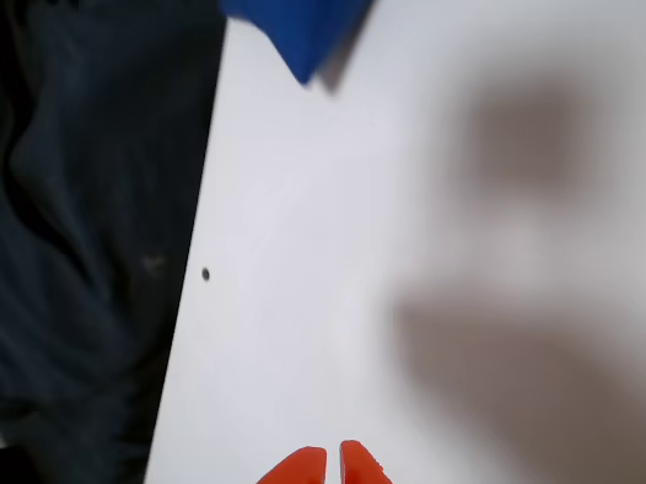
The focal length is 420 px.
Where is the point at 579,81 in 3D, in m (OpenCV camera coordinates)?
(0.066, -0.041, 0.112)

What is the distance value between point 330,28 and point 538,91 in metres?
0.067

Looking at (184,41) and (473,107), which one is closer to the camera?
(473,107)

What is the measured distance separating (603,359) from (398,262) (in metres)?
0.067

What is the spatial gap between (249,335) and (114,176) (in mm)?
166

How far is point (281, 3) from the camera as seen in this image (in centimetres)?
13.7

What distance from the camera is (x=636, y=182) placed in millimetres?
111

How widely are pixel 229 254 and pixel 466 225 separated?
125 mm

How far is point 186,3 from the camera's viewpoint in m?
0.273

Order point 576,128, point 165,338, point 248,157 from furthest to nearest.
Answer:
1. point 165,338
2. point 248,157
3. point 576,128

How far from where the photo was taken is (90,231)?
312 mm

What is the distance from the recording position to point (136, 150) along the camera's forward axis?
0.297 meters

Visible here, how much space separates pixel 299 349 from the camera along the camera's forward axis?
0.642ft

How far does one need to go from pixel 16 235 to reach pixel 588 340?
1.272 ft

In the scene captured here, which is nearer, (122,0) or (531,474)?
(531,474)

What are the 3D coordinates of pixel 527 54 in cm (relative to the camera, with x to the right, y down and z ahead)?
(5.6, -5.1, 11.8)

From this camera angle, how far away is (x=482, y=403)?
0.474 feet

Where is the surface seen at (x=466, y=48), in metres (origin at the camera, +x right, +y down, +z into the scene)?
(0.042, -0.057, 0.128)

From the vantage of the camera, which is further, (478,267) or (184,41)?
(184,41)

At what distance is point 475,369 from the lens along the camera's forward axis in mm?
144

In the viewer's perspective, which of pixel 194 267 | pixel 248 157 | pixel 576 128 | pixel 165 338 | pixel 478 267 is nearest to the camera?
pixel 576 128

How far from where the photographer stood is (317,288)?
18.2cm

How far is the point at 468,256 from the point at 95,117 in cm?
26.2
